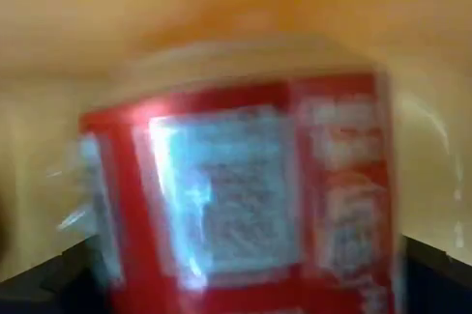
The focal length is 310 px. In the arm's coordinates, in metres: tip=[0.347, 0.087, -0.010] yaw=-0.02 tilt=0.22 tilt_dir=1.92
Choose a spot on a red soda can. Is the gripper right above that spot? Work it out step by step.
Red soda can: at (246, 204)
Going straight down, the gripper lands at: (247, 231)
Gap right in the picture: about -0.001 m
Gap up in the picture: about 0.021 m
Picture right, in the arm's axes = (cos(yaw), sin(yaw)) = (cos(-0.02), sin(-0.02)) = (1.000, -0.020)
Picture up, in the arm's axes = (-sin(yaw), cos(yaw)) = (0.020, 1.000)
Move = gap right * picture right + gap up * picture up = -0.001 * (1.000, -0.020) + 0.021 * (0.020, 1.000) = (-0.001, 0.021) m
Target = tip + move = (0.347, 0.087) + (-0.001, 0.021) = (0.346, 0.108) m
Length of the move = sqrt((-0.001)^2 + 0.021^2) = 0.021 m
Lined up (within 0.02 m)? 0.021 >= 0.02, so no
